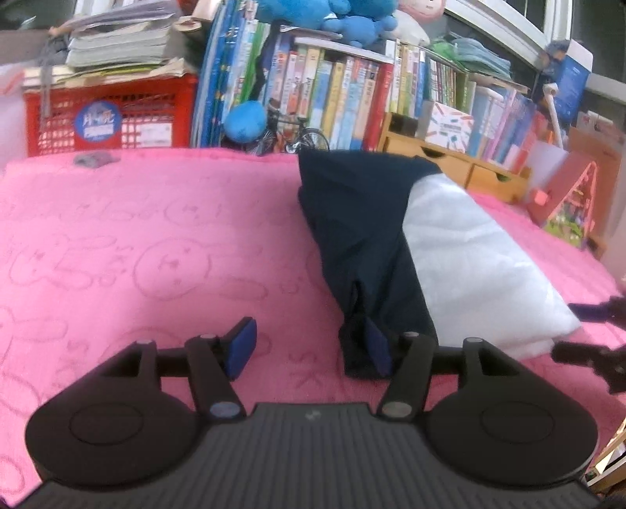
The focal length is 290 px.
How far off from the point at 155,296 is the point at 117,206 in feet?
0.518

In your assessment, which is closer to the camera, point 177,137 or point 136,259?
point 136,259

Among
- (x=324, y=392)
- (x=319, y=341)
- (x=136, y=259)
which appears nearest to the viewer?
(x=324, y=392)

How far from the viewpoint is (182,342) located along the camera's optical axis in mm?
151

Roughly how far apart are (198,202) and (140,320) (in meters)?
0.177

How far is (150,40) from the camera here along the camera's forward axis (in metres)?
0.294

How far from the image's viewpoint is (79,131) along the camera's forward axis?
37.0cm

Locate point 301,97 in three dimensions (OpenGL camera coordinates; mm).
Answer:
(-20, 300, -502)

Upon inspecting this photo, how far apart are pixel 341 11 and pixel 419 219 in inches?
18.88

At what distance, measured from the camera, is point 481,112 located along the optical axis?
0.564m

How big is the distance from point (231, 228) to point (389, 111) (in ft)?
1.477

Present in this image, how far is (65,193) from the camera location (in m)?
0.263

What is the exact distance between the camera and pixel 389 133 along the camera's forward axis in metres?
0.539

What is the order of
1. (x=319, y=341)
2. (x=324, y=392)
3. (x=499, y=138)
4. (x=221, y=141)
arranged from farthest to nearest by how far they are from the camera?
1. (x=499, y=138)
2. (x=221, y=141)
3. (x=319, y=341)
4. (x=324, y=392)

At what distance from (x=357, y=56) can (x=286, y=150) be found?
0.792ft

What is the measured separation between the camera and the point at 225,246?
24.2 cm

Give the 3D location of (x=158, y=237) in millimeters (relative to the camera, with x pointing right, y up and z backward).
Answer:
(-136, 15, -232)

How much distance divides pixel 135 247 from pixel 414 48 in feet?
2.143

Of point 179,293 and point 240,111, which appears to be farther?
point 240,111

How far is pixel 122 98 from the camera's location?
1.208 ft

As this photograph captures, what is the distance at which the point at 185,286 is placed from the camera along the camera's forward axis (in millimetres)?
191

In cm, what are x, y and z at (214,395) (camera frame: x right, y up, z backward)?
(-2.5, -3.5, -6.4)

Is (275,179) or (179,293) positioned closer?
(179,293)
